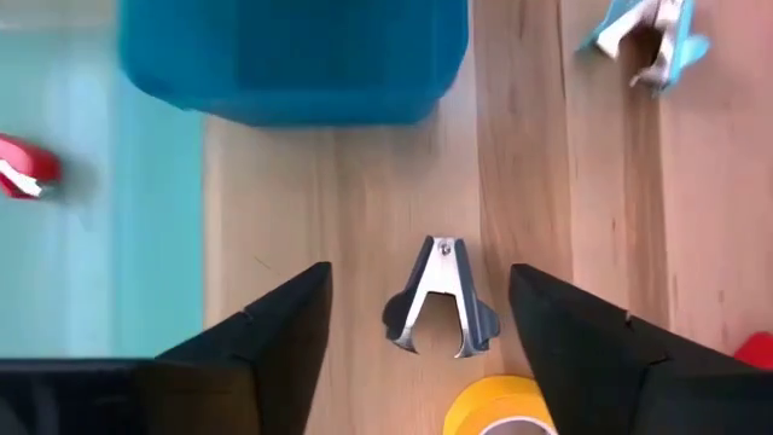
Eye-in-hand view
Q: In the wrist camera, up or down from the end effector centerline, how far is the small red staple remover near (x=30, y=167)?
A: Up 13 mm
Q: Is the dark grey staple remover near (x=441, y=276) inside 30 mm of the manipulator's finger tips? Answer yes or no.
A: No
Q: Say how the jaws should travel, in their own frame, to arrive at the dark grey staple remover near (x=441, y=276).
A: Right 14 mm, down 30 mm, forward 64 mm
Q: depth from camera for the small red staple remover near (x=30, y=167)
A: 200 mm
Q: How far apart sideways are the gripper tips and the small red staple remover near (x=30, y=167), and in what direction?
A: Left 196 mm
